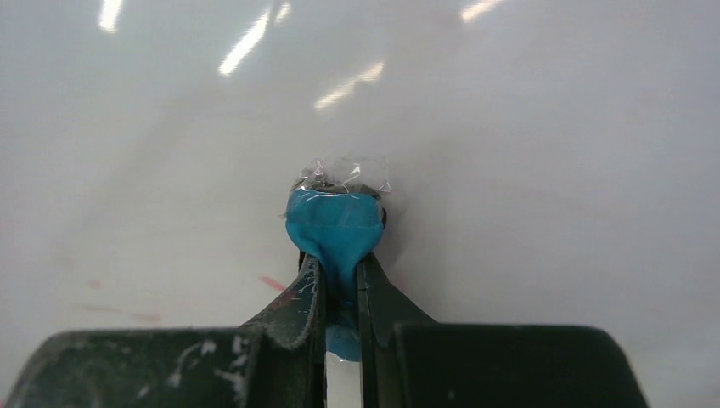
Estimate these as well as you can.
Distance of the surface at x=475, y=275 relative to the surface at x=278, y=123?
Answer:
9.8 centimetres
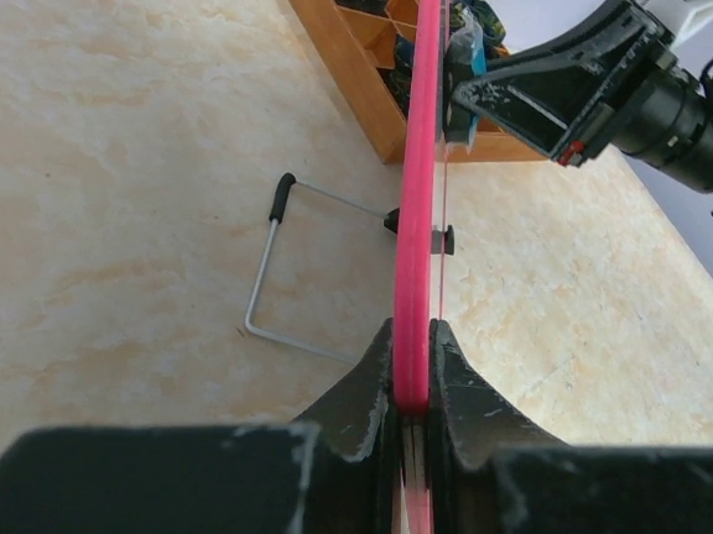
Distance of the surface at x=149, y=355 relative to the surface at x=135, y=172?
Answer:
13.5 centimetres
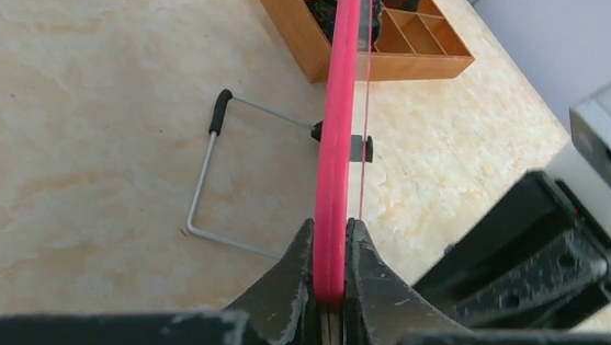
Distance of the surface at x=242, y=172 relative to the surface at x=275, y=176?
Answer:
3.3 centimetres
